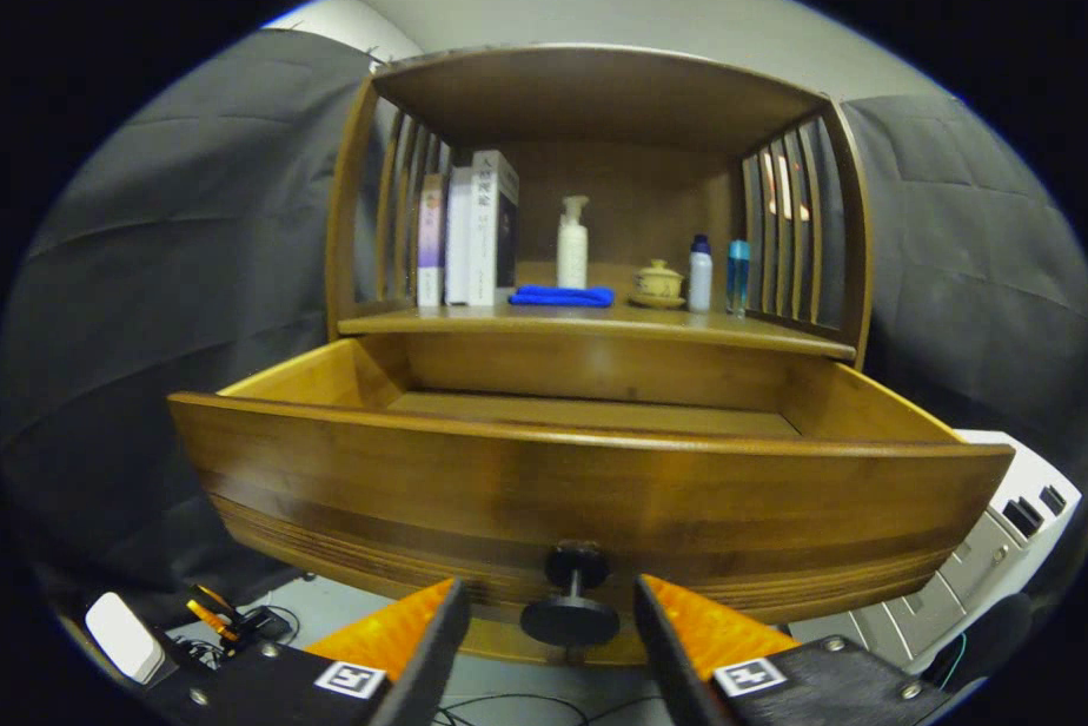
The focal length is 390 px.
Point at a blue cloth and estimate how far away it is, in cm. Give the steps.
Position in the image: (562, 297)
Endpoints: (510, 296), (614, 297)
Size in the image = √((614 − 510)² + (297 − 296)²) = 104 px
True size ≈ 14.1 cm
Distance = focal length × true size / size in the image = 390 × 14.1 / 104 = 52.9 cm
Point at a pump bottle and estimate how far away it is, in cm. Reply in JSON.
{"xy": [571, 244], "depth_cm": 50.1}
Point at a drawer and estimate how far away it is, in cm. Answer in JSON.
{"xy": [597, 501], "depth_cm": 14.0}
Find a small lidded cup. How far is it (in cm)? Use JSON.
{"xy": [657, 282], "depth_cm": 50.1}
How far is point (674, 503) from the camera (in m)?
0.135
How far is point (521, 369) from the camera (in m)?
0.443
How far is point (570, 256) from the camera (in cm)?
50.9
